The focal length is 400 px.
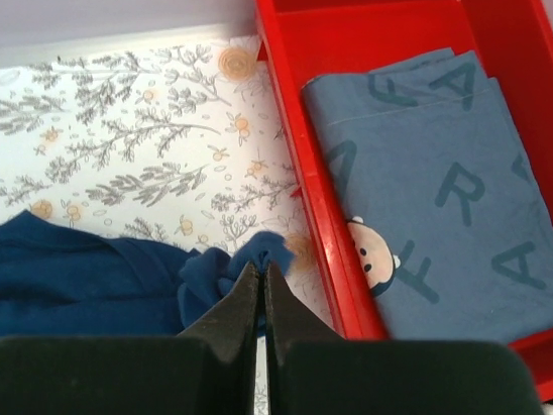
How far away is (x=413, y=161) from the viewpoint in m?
0.392

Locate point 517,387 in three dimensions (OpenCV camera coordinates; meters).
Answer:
(0.019, 0.014, 0.032)

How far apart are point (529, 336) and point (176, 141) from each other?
400mm

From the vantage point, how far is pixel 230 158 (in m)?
0.387

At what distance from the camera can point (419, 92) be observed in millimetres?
420

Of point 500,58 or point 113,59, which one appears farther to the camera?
point 500,58

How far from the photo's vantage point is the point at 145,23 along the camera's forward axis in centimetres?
40.1

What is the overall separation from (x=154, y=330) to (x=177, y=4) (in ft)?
1.013

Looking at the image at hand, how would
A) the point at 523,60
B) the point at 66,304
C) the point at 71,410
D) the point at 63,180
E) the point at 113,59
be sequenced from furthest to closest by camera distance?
the point at 523,60
the point at 113,59
the point at 63,180
the point at 66,304
the point at 71,410

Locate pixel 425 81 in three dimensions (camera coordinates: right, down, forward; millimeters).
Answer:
(159, -134, 429)

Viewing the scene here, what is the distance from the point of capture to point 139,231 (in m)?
0.353

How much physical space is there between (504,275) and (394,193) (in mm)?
138

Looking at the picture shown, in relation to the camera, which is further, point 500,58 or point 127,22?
point 500,58

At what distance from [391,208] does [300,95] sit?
145 millimetres

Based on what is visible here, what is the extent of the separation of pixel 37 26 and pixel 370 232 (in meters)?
0.368

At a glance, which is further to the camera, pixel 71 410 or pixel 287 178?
pixel 287 178

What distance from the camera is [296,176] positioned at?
39.6 cm

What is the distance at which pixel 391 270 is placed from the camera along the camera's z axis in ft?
1.187

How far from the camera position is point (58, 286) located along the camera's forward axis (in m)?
0.313

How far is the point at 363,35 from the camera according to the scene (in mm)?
443

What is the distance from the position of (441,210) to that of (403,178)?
5.0cm

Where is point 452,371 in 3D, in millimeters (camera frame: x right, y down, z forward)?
(15, 13, 32)

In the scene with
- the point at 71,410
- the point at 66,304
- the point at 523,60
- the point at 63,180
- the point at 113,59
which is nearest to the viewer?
the point at 71,410
